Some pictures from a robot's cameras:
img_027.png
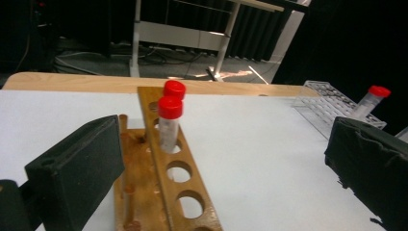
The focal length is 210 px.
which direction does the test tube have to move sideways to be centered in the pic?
Left.
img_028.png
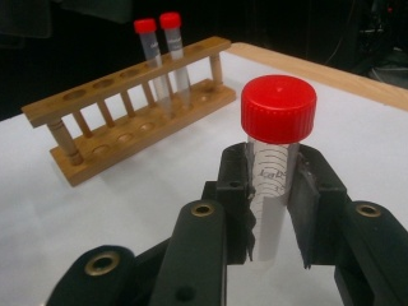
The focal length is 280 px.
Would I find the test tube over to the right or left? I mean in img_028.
Right.
